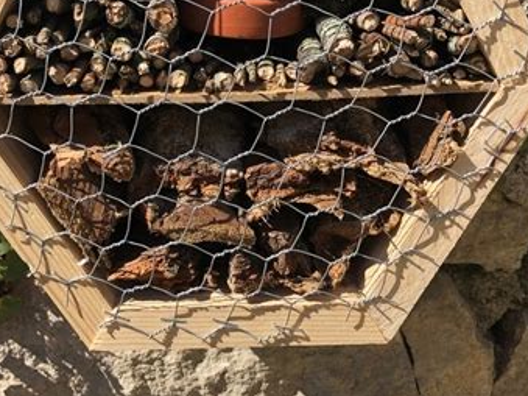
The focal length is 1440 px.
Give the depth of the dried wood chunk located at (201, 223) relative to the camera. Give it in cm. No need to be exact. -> 78 cm
